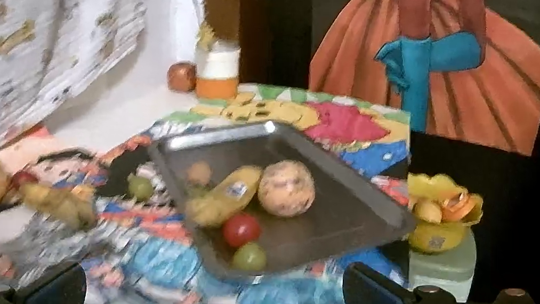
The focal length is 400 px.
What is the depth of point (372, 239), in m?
0.317
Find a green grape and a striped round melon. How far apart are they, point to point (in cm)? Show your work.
Green grape: at (248, 256), depth ~ 29.3 cm
Striped round melon: at (285, 194), depth ~ 35.3 cm
Gap in the image plane ~ 5.8 cm
Depth gap = 35.3 - 29.3 = 6.0 cm
Distance = sqrt(gap in the image plane**2 + depth gap**2) = sqrt(5.8**2 + 6.0**2) = 8.3 cm
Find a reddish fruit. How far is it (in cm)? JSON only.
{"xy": [181, 76], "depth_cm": 76.9}
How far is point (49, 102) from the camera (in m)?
0.538
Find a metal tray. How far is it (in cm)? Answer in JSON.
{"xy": [347, 192], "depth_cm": 41.4}
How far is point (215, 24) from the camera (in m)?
0.774
